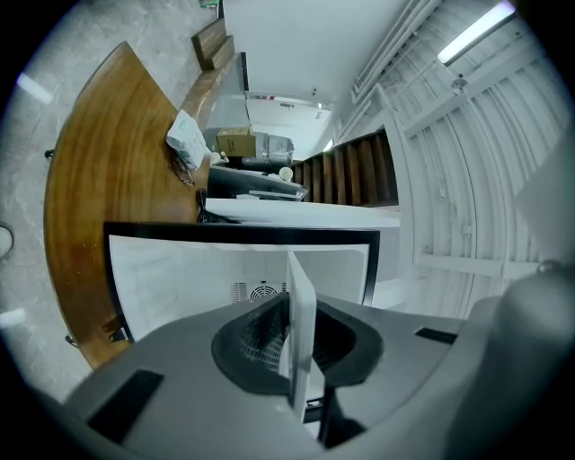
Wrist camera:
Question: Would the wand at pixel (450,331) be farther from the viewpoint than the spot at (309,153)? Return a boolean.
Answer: I don't see any wand in this image.

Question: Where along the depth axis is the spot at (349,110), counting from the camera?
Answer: 2.52 m

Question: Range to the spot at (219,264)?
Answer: 0.35 m

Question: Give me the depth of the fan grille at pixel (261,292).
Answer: 0.37 m

